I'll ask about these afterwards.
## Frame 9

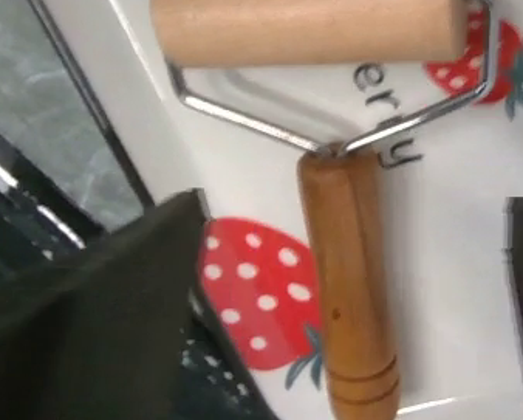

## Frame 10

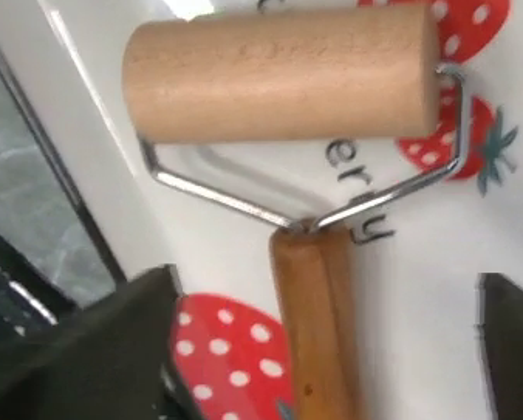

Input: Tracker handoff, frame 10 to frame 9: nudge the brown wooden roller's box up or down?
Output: up
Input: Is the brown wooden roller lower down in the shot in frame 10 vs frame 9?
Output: yes
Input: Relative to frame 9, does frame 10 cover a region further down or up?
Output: up
